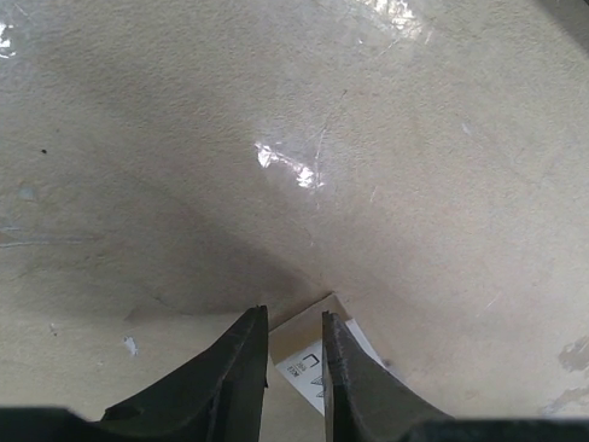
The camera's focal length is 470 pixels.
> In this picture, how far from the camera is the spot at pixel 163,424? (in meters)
0.06 meters.
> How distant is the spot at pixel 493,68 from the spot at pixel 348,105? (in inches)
approx 2 inches
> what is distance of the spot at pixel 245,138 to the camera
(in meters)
0.12 meters.
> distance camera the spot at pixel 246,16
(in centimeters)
That's 11 centimeters.
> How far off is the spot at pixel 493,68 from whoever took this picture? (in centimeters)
That's 13 centimeters.
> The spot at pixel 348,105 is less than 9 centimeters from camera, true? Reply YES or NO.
NO
